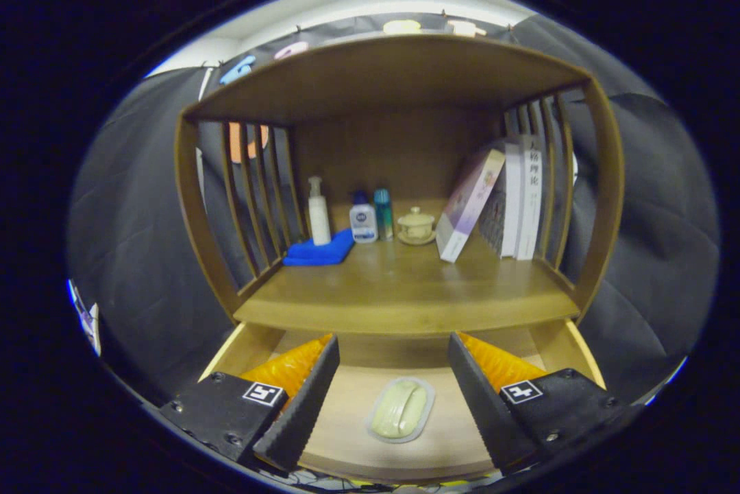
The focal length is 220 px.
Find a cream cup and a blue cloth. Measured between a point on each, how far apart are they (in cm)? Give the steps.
Cream cup: at (417, 226), depth ≈ 46.0 cm
Blue cloth: at (319, 252), depth ≈ 43.6 cm
Offset in the image plane ≈ 21.2 cm
Depth offset = 46.0 − 43.6 = 2.4 cm
Total distance = √(offset in the image plane² + depth offset²) = √(21.2² + 2.4²) = 21.3 cm
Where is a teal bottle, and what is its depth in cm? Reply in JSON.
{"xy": [383, 213], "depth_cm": 49.9}
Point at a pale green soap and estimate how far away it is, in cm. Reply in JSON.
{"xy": [400, 409], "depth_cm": 21.3}
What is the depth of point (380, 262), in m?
0.42
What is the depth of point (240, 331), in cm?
25.7
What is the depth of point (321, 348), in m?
0.12
